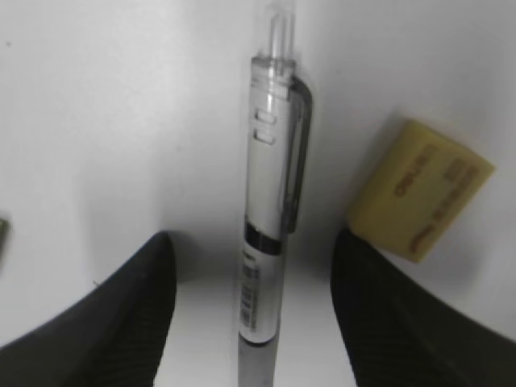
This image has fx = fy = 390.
Up-down offset from the TCP line to the pen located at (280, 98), per the wrist camera, in millimetres? Answer: up by 53 mm
How far do the fingertips need to slide left or right to match up with the pen, in millimetres? Answer: right by 5 mm
